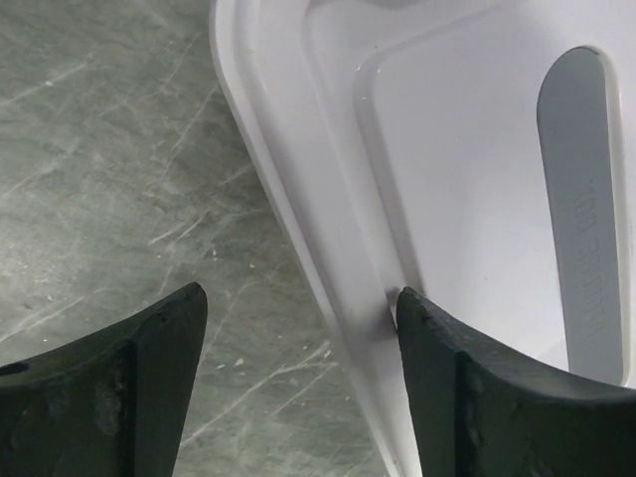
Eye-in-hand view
which nearer point (445, 417) vs point (219, 224): Point (445, 417).
point (247, 269) observed depth: 286 mm.
spatial distance point (445, 417) to point (158, 207): 211 mm.
spatial distance point (271, 272) to point (219, 224): 50 mm.
point (179, 281) range from camera: 271 mm.
